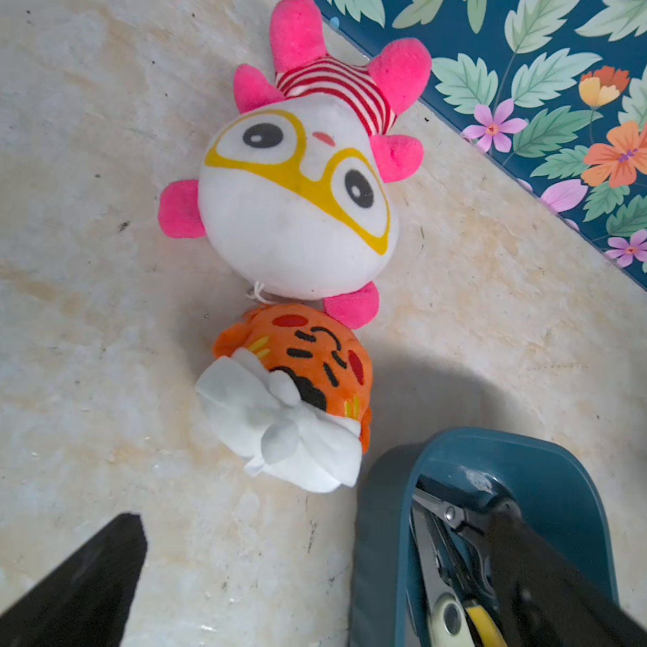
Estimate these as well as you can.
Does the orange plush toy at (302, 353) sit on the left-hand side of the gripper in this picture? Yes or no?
yes
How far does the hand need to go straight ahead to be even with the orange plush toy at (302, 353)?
0.100 metres
